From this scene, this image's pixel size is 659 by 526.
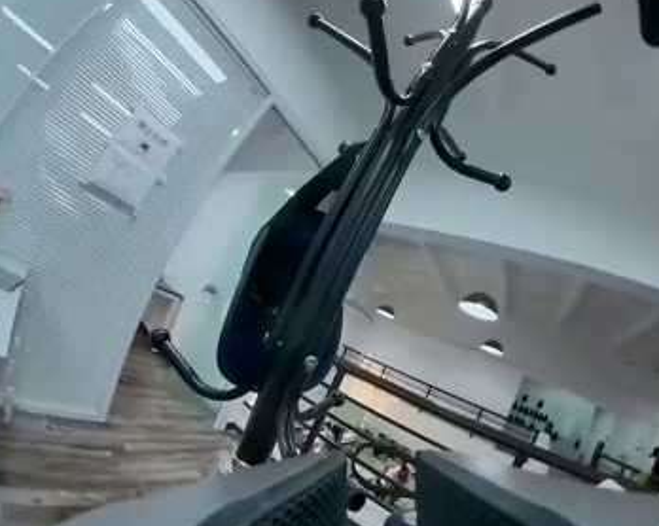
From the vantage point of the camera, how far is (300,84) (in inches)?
81.44

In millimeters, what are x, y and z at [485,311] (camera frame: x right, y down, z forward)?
(1799, 528, 2937)

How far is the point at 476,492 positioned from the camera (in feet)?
0.171

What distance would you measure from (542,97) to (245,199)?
2858 mm

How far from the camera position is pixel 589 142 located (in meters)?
1.559

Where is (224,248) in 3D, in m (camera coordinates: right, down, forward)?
(-1.062, -0.157, 2.894)

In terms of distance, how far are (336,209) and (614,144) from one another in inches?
99.09

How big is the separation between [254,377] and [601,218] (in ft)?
7.077

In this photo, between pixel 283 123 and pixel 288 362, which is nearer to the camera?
pixel 288 362

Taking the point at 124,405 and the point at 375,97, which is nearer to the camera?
the point at 124,405

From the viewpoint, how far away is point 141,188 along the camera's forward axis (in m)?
1.468

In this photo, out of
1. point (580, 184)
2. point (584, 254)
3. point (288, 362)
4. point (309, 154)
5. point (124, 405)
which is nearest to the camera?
point (288, 362)

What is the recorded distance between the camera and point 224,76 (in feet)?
5.437

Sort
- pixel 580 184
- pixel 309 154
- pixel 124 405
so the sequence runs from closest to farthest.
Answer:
pixel 580 184
pixel 124 405
pixel 309 154

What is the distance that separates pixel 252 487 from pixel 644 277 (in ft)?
6.842

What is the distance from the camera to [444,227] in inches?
78.00

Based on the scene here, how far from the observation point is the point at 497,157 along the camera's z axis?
195.6 centimetres

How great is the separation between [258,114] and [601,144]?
2470mm

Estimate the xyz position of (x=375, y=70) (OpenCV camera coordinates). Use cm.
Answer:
(3.6, -17.6, 23.8)

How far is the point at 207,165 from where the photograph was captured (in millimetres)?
1739

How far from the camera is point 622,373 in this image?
3.066m

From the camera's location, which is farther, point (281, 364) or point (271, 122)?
point (271, 122)

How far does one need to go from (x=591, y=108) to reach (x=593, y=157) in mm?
432
